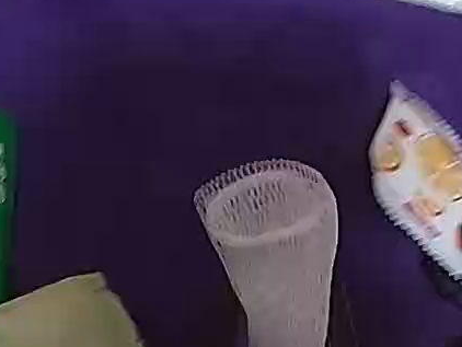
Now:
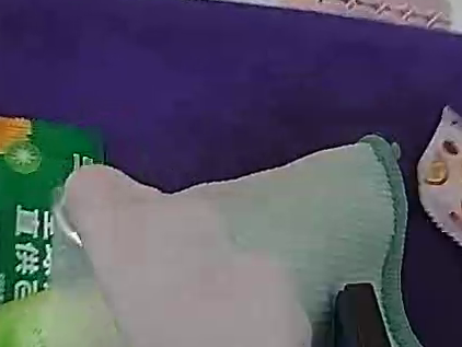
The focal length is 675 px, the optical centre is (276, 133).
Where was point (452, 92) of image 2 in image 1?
[402, 65]
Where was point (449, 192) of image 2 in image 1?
[403, 179]
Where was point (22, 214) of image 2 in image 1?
out of view
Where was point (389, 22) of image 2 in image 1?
out of view
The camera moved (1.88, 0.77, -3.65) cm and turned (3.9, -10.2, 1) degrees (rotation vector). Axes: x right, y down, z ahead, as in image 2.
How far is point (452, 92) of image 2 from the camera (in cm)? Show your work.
Match in image 1: (402, 65)
Lens distortion: too large to triangulate
Estimated depth ≈ 28.7 cm
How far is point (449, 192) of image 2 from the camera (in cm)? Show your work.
Match in image 1: (403, 179)
Lens distortion: small
With the camera's turn undone = (403, 179) rotated by (-3.9, 10.2, -1) degrees = (536, 226)
Disparity in x = 536 - 449 = 87 px
Pixels from centre = 536 - 276 = 260 px
Depth = (focal length × move right - pixels from centre × move ahead) / disparity = (675 × 1.88 - 260 × (-3.65)) / 87 = (1269 - (-949)) / 87 = 2218 / 87 = 25.5 cm
